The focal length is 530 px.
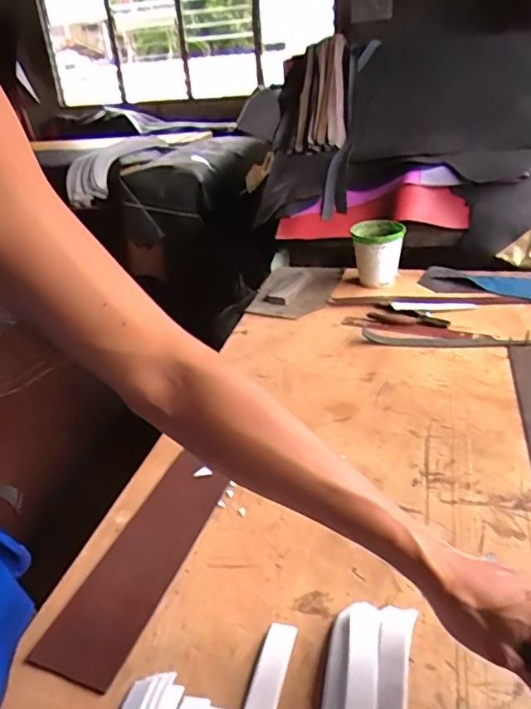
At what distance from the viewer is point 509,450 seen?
0.737 metres

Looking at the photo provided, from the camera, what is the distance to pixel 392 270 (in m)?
1.250

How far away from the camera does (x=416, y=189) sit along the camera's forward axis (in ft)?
4.423

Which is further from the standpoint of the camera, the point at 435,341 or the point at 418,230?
the point at 418,230

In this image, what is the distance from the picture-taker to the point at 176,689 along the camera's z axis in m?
0.499

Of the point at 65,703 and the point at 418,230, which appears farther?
the point at 418,230

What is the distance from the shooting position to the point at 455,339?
1.015m

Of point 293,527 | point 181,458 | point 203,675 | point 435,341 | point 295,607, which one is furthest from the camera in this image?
point 435,341

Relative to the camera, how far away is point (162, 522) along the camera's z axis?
29.26 inches

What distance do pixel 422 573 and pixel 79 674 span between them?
14.18 inches

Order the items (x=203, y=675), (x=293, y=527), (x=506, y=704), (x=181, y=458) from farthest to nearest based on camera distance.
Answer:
(x=181, y=458), (x=293, y=527), (x=203, y=675), (x=506, y=704)

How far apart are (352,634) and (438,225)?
1.095 meters

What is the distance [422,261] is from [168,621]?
1055mm

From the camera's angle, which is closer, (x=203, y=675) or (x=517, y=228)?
(x=203, y=675)

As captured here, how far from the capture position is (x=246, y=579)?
602 millimetres

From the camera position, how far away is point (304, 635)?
1.771 ft

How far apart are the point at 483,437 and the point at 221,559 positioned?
0.406m

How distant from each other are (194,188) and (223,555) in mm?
1881

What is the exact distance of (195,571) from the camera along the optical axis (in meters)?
0.618

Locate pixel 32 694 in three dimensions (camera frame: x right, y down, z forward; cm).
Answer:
(-22.0, 32.1, 50.6)

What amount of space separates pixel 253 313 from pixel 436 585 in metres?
0.885

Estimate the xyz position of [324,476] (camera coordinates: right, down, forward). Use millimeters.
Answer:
(43, 90, 392)

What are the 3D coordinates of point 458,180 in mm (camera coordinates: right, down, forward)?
(491, -443, 1362)
